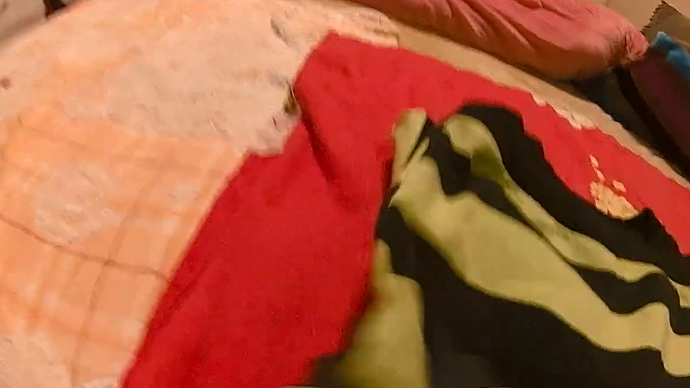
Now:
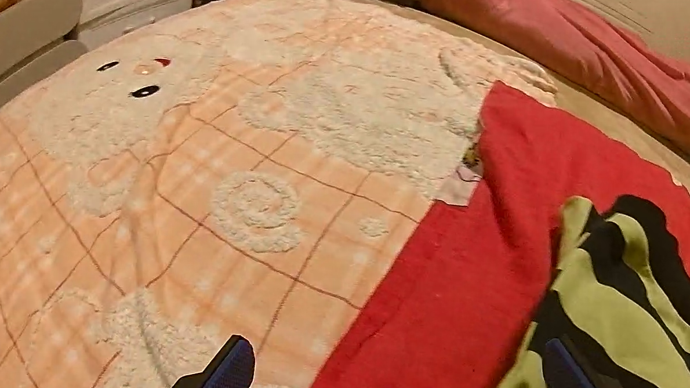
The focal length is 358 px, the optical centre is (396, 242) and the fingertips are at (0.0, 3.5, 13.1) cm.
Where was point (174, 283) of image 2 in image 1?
[7, 296]
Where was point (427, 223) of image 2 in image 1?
[236, 176]
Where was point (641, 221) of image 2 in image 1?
[487, 124]
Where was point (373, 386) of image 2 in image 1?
[181, 358]
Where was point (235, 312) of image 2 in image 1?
[57, 310]
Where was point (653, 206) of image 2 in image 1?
[504, 111]
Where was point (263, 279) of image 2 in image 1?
[79, 271]
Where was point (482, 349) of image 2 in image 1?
[305, 295]
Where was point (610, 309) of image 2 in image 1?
[471, 229]
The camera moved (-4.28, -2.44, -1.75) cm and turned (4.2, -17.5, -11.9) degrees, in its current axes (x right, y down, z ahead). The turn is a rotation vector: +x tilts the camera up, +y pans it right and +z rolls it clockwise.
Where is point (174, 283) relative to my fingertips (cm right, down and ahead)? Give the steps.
Same point in image 1: (7, 296)
Lens distortion: too large to triangulate
Depth: about 16.9 cm
Right of the camera: about -12.2 cm
Down from the camera: about 2.3 cm
From the fingertips = (right, down, depth) - fingertips = (-12.2, 2.3, 16.9) - (0.0, 3.5, 13.1) = (-12.2, -1.2, 3.8) cm
Between the fingers? no
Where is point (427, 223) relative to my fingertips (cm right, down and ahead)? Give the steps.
Same point in image 1: (236, 176)
Lens distortion: too large to triangulate
Depth: about 23.2 cm
Right of the camera = (x - centre x) * depth / focal length = (427 - 396) * 23.2 / 358 = 2.0 cm
Down from the camera = (y - centre y) * depth / focal length = (223 - 242) * 23.2 / 358 = -1.2 cm
From the fingertips = (right, down, depth) - fingertips = (2.0, -1.2, 23.2) - (0.0, 3.5, 13.1) = (2.0, -4.7, 10.1) cm
Between the fingers? no
